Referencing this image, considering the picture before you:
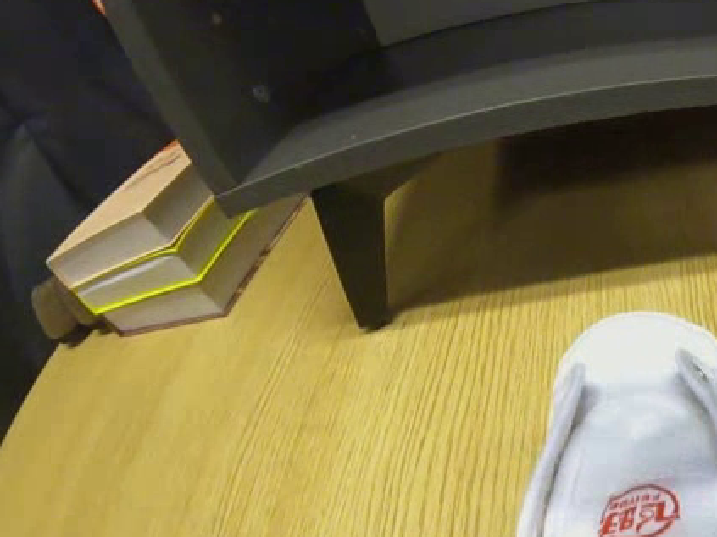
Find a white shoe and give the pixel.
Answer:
(661, 490)

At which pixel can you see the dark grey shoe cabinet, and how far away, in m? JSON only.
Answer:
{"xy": [539, 14], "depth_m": 0.372}

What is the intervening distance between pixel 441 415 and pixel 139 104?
823mm

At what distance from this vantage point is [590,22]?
0.985 feet

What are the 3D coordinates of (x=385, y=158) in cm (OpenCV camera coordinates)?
(0.9, -5.2, 22.9)

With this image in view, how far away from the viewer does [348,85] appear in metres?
0.344

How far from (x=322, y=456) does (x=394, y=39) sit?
38.4 cm

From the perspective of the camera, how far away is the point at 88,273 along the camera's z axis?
451 mm

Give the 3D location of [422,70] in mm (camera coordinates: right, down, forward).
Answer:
(27, -133, 306)

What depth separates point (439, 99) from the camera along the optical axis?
24.1 centimetres

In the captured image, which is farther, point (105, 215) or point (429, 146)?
point (105, 215)

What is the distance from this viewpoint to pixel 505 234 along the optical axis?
34.0 cm

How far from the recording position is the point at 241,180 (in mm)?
257

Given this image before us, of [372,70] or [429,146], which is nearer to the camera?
[429,146]

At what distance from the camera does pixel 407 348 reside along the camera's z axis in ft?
0.957

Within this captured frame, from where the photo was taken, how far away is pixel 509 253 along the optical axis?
0.322 meters

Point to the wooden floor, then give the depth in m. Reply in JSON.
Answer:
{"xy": [268, 503], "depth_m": 0.249}

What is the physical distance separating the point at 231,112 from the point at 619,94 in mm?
172

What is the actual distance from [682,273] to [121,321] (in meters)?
0.458

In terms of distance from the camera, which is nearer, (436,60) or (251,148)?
(251,148)
